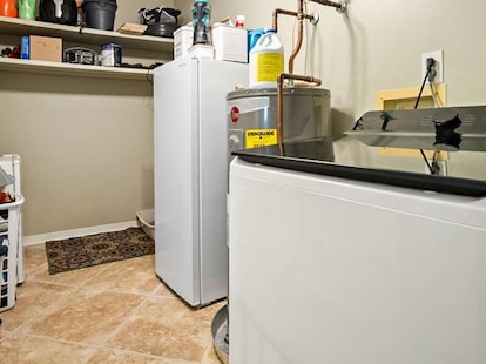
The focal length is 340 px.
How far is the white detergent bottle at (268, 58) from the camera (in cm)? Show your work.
Endpoints: (267, 29), (267, 87)
Real span ≈ 25.7 cm
Apparent span = 87 - 29 = 58 px
Depth = focal length · real span / apparent span = 340 · 25.7 / 58 = 150.7 cm
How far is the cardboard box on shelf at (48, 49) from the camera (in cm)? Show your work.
Endpoints: (28, 49), (63, 49)
Real span ≈ 26.4 cm
Apparent span = 63 - 28 = 35 px
Depth = focal length · real span / apparent span = 340 · 26.4 / 35 = 256.5 cm
